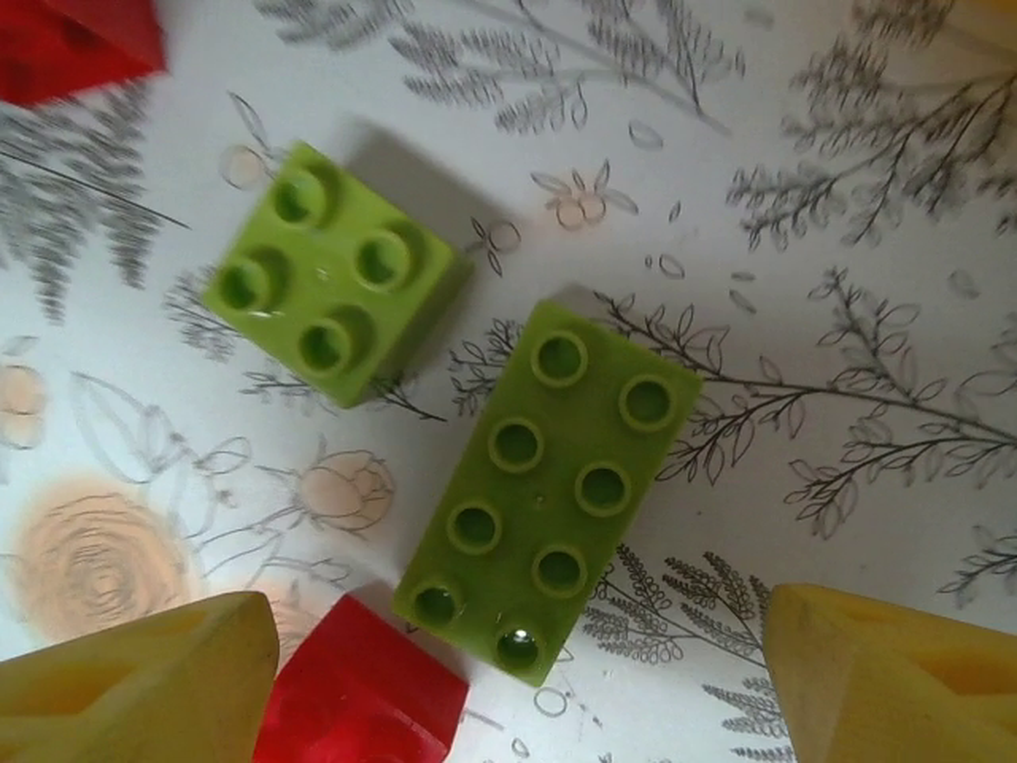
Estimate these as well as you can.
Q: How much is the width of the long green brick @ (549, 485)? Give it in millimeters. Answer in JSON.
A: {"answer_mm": 30}
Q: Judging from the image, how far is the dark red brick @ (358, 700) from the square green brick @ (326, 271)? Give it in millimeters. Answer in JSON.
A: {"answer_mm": 72}
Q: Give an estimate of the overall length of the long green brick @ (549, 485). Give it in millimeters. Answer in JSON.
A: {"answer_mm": 61}
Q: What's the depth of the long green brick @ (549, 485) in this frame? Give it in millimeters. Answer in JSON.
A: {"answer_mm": 106}
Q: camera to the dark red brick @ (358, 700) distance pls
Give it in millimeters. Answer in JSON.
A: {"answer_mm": 104}
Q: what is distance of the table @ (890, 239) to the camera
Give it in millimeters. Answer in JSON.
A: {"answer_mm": 107}
